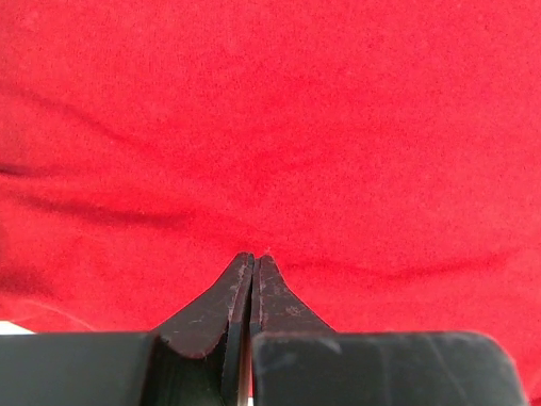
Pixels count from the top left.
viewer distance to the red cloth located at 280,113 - 0.217 m
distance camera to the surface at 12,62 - 0.193 m
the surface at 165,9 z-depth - 0.196 m
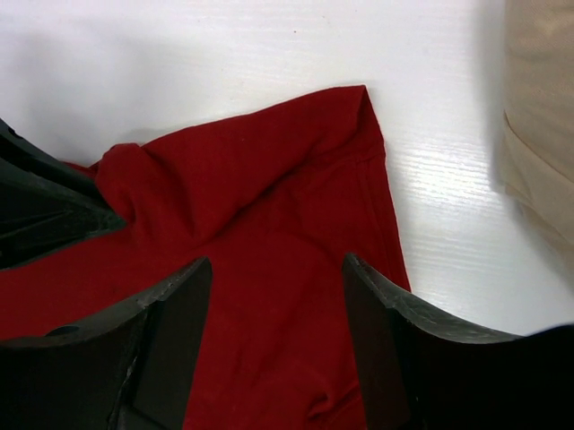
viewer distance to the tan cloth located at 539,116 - 0.174 m
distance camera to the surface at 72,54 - 0.277 m
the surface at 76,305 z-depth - 0.309 m
